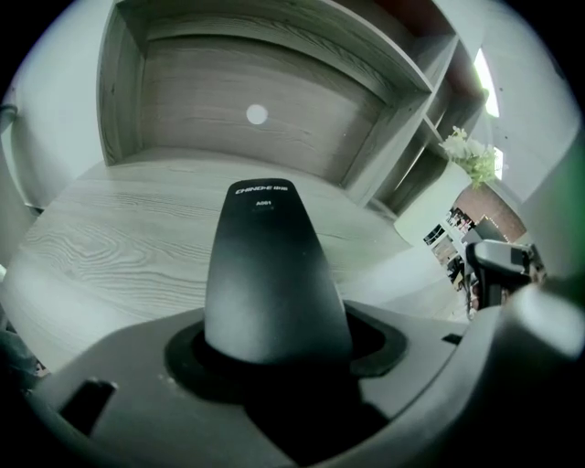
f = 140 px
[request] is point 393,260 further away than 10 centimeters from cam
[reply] yes
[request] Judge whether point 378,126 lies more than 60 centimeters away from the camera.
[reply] no
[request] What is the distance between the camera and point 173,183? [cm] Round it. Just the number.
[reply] 17
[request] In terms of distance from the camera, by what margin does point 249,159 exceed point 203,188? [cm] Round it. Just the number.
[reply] 13
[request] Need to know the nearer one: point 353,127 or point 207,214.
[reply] point 207,214
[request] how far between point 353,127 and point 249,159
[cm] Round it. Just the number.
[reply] 29
